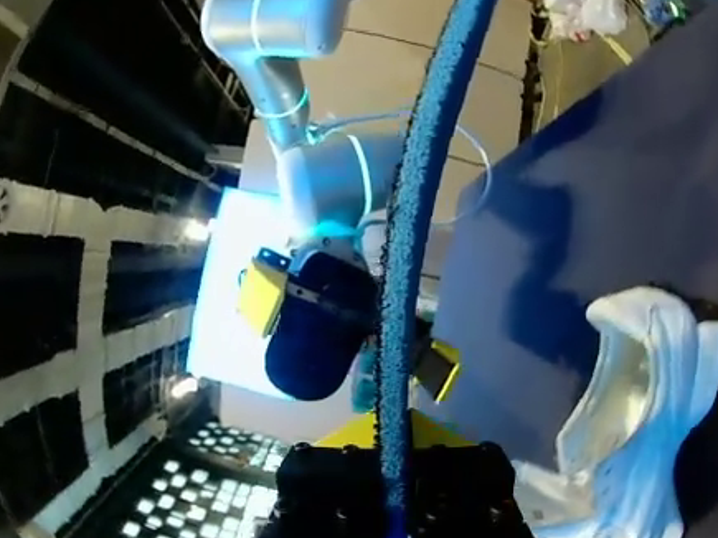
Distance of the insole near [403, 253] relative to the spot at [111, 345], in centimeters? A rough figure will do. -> 785
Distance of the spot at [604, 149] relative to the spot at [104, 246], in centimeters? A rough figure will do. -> 698
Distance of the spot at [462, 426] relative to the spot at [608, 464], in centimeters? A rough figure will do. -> 53
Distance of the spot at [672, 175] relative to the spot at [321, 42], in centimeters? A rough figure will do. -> 42
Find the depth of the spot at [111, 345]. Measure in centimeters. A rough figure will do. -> 577
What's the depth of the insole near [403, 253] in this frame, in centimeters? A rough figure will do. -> 7
